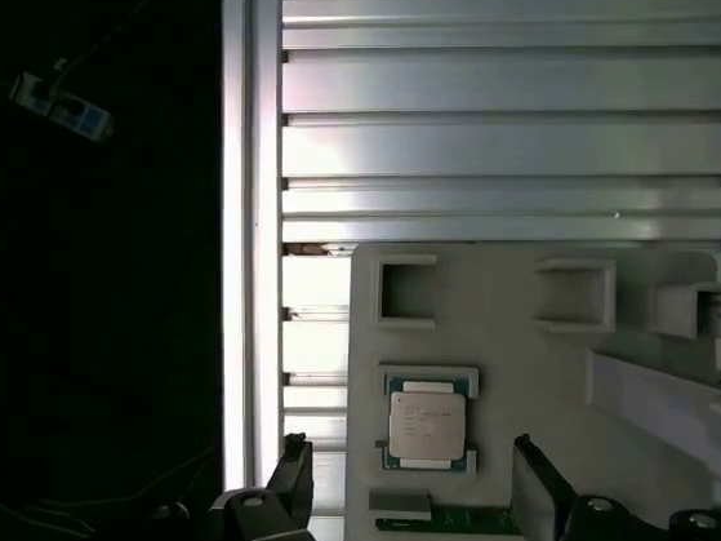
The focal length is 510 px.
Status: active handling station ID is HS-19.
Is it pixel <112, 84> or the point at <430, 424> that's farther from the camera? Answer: pixel <112, 84>
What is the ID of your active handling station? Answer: The active handling station ID is HS-19.
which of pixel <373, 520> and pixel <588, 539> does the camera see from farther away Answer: The farther one is pixel <373, 520>.
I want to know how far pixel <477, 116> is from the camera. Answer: It's about 31 cm away.
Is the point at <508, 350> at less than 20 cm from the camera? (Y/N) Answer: N.
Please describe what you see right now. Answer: I see a grey fixture holding a square processor chip and a green circuit board on a ribbed metal surface, with dark gripper fingers at the bottom and a dark area to the left.
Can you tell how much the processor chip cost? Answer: No, I can't tell its price from what I see.
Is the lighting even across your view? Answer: No, the left side is almost black while parts of the metal surface are glaringly bright.
